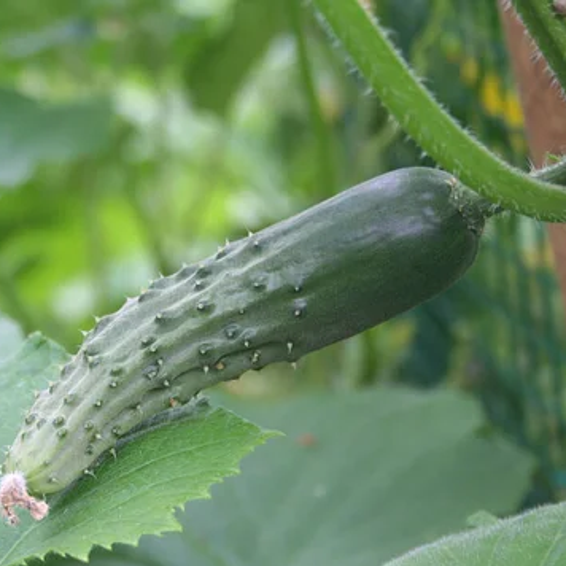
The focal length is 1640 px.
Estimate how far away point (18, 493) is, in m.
0.379
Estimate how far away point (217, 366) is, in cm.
39.9
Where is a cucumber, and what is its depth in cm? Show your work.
Pixel: (247, 315)
Opposite edges: (3, 463), (466, 191)
Size in the image = √((466 − 3)² + (463 − 191)²) = 537 px
True size ≈ 13.0 cm
Depth = focal length × true size ÷ size in the image = 1640 × 13.0 ÷ 537 = 39.7 cm
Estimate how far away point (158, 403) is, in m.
0.398
